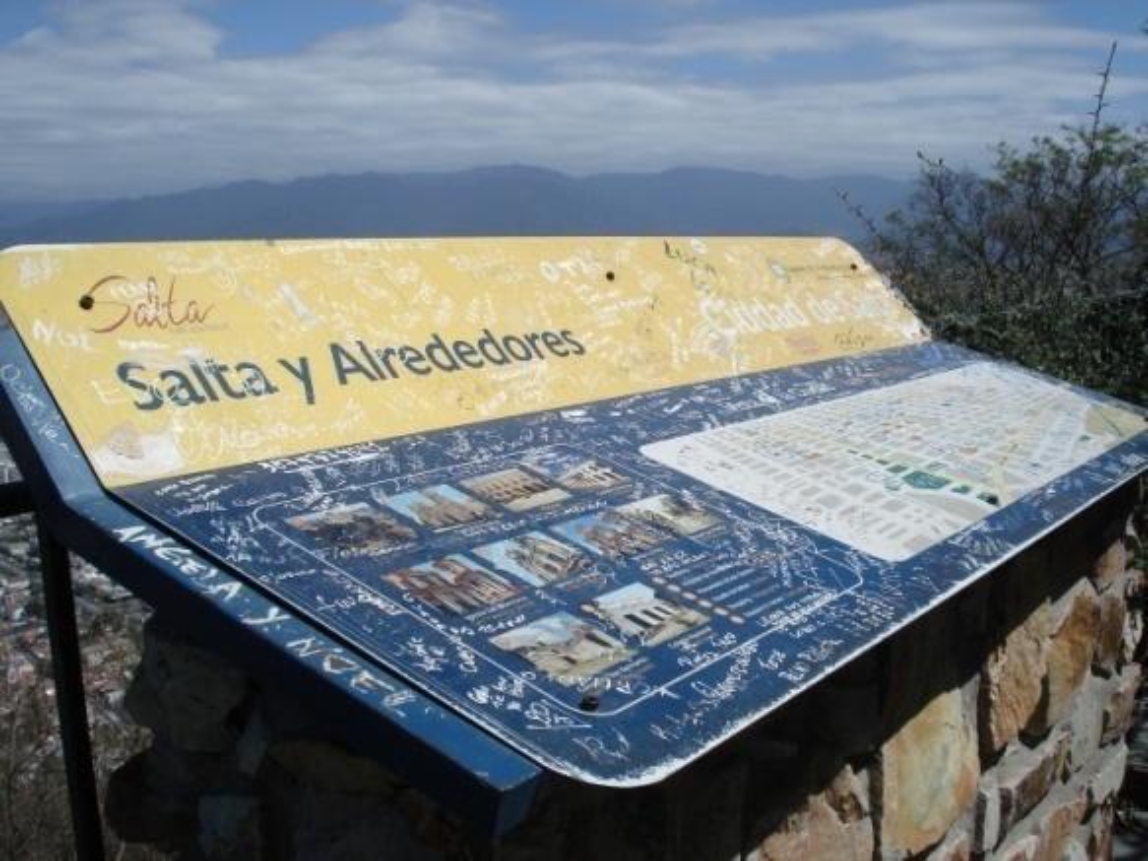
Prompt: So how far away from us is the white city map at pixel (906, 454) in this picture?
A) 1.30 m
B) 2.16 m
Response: B

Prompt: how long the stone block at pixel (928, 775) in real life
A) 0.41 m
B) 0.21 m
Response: B

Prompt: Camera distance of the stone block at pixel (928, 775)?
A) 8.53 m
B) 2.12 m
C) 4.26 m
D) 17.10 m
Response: B

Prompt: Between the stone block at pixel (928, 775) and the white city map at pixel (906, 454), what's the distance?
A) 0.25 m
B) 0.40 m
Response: B

